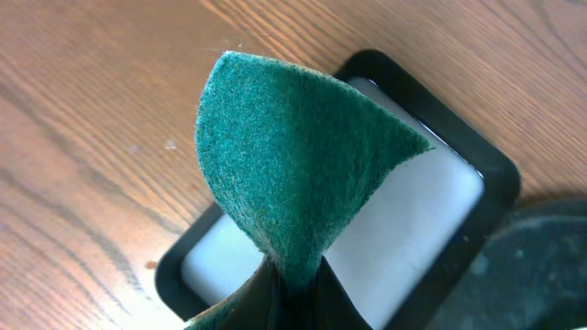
I need the actual distance from the spot at pixel [431, 219] to the spot at pixel [343, 307], not the on-screen one. Give it in inches. Tell me briefly.
About 9.5in, straight-line.
Distance of the spot at pixel [360, 109] from the lens in inches? Tell me briefly.
About 3.3in from the camera.
What depth does the camera see the spot at pixel [231, 189] at in inches? Tell me briefly.
Maybe 3.2in.
